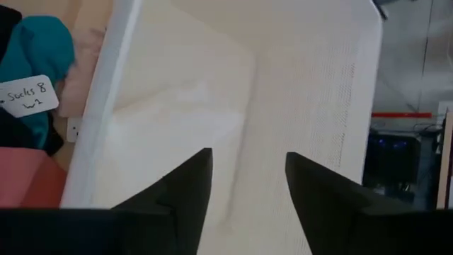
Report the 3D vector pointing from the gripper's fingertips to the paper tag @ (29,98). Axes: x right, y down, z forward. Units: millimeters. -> (-204, -48, 114)
